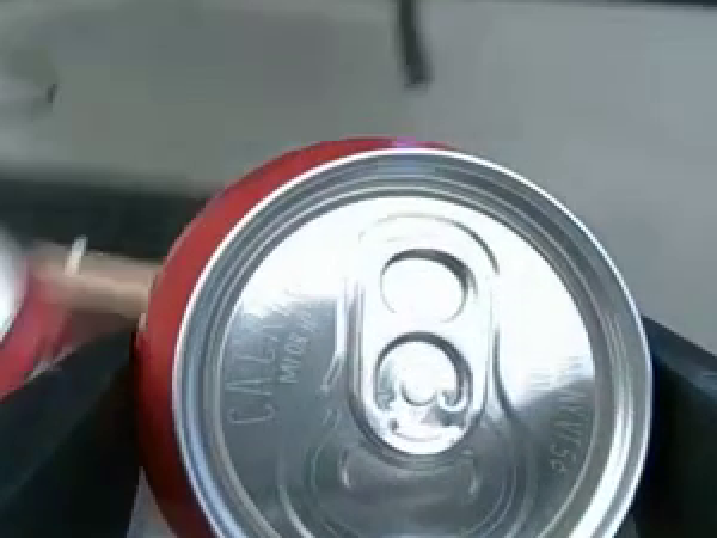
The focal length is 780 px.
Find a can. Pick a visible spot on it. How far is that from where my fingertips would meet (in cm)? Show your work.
Where the fingertips would meet: at (351, 368), depth ≈ 10.9 cm
Can: at (393, 343), depth ≈ 8.9 cm
Forward = object depth − fingertip depth = 8.9 − 10.9 = -2.0 cm
Right of the fingertips ≈ 0.3 cm
Down from the fingertips ≈ -0.6 cm
Total distance = √(forward² + right² + down²) = √((-2.0)² + 0.3² + (-0.6)²) = 2.1 cm
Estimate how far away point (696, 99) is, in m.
1.417
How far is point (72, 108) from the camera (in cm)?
154.3
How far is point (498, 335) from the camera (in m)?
0.090
